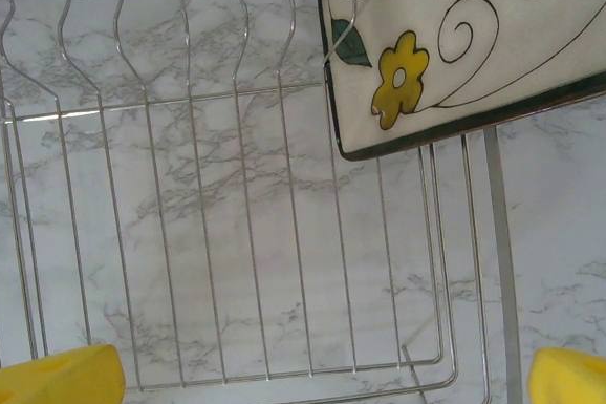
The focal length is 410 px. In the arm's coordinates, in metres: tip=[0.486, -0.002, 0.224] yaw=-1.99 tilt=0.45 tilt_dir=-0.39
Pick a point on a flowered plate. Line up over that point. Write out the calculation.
Flowered plate: at (461, 42)
Spot straight below the gripper: (330, 262)
Offset right in the image ≈ 0.055 m
Offset up in the image ≈ 0.107 m
Image right, in the arm's axes = (cos(yaw), sin(yaw)) = (cos(-1.99), sin(-1.99)) = (-0.407, -0.913)
Image up, in the arm's axes = (-sin(yaw), cos(yaw)) = (0.913, -0.407)
Move = offset right · image right + offset up · image up = 0.055 · (-0.407, -0.913) + 0.107 · (0.913, -0.407) = (0.075, -0.094) m
Target = tip + move = (0.486, -0.002) + (0.075, -0.094) = (0.561, -0.096) m
Distance to move = √(0.075² + (-0.094)²) = 0.120 m
Already lined up (within 0.02 m)? 0.120 ≥ 0.02, so no
